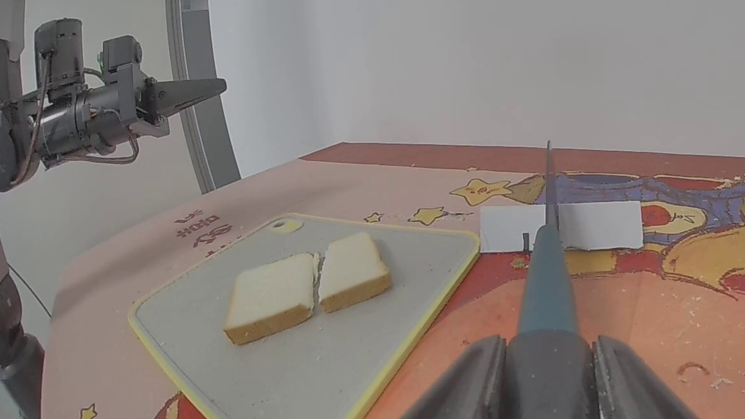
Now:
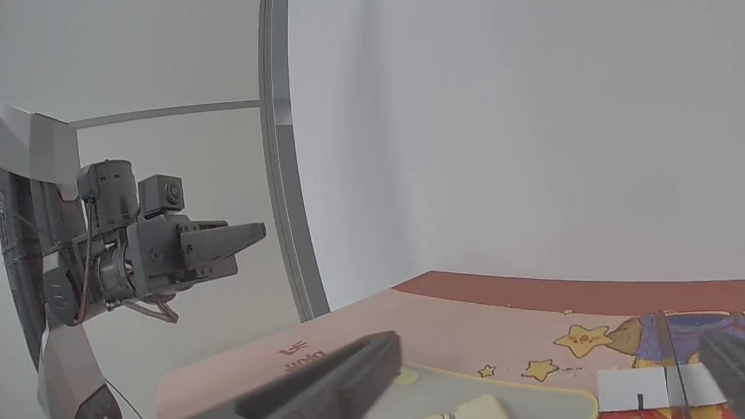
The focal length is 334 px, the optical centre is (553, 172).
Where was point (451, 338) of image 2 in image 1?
[346, 193]
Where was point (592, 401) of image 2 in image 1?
[474, 240]
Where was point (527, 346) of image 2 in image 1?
[421, 196]
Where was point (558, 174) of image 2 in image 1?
[475, 30]
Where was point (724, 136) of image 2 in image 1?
out of view
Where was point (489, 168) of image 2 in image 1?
[404, 25]
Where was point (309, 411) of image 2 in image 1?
on the gripper
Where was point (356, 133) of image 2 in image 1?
out of view
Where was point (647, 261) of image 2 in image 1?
[561, 126]
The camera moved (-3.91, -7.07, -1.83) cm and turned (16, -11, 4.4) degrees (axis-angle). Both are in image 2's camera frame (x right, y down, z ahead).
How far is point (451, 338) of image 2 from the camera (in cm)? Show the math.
Same point in image 1: (346, 193)
Lens distortion: too large to triangulate
Depth ≈ 40.4 cm
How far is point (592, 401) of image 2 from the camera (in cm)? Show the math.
Same point in image 1: (474, 240)
Lens distortion: too large to triangulate
Depth ≈ 24.6 cm
